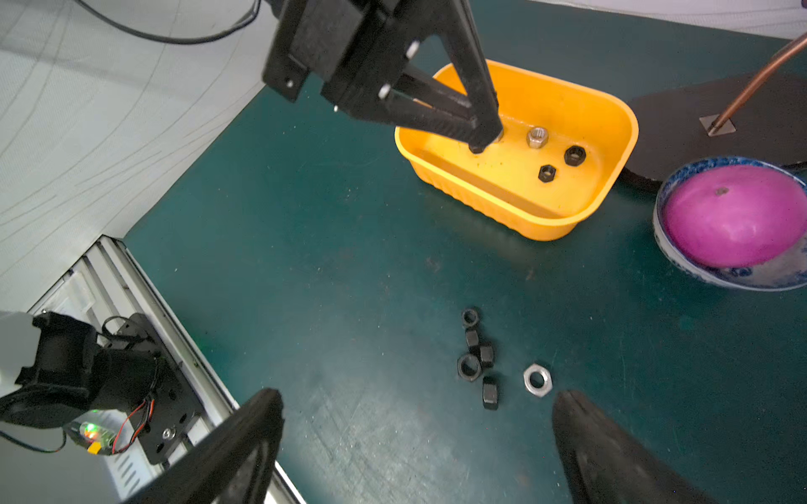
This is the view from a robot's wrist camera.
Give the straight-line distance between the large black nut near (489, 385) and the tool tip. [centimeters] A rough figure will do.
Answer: Distance is 20 centimeters.
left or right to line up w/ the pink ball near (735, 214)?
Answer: Looks like right.
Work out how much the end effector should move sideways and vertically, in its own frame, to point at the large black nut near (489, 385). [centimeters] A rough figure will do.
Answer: Go 7 centimeters right and 14 centimeters down.
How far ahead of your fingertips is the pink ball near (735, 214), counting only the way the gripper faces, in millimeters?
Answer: The pink ball near (735, 214) is 148 millimeters ahead.
